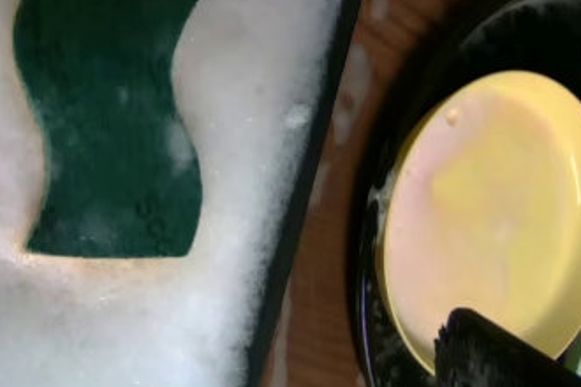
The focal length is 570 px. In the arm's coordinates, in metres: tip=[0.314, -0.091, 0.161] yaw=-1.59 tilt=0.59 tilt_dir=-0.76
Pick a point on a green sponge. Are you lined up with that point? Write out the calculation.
Green sponge: pixel (101, 14)
Where the gripper would land: (66, 211)
Offset right in the image: about 0.013 m
Offset up in the image: about 0.075 m
Image right, in the arm's axes = (cos(yaw), sin(yaw)) = (cos(-1.59), sin(-1.59)) = (-0.019, -1.000)
Image up, in the arm's axes = (-sin(yaw), cos(yaw)) = (1.000, -0.019)
Move = offset right * image right + offset up * image up = 0.013 * (-0.019, -1.000) + 0.075 * (1.000, -0.019) = (0.075, -0.014) m
Goal = tip + move = (0.314, -0.091) + (0.075, -0.014) = (0.389, -0.105) m
Length of the move = sqrt(0.075^2 + (-0.014)^2) = 0.076 m
Lined up (within 0.02 m)? 0.076 >= 0.02, so no
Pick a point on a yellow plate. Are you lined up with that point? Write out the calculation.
Yellow plate: pixel (500, 215)
Where the gripper would land: (66, 211)
Offset right in the image: about 0.261 m
Offset up in the image: about -0.022 m
Image right, in the arm's axes = (cos(yaw), sin(yaw)) = (cos(-1.59), sin(-1.59)) = (-0.019, -1.000)
Image up, in the arm's axes = (-sin(yaw), cos(yaw)) = (1.000, -0.019)
Move = offset right * image right + offset up * image up = 0.261 * (-0.019, -1.000) + (-0.022) * (1.000, -0.019) = (-0.027, -0.261) m
Goal = tip + move = (0.314, -0.091) + (-0.027, -0.261) = (0.287, -0.352) m
Length of the move = sqrt((-0.027)^2 + (-0.261)^2) = 0.262 m
Lined up (within 0.02 m)? 0.262 >= 0.02, so no
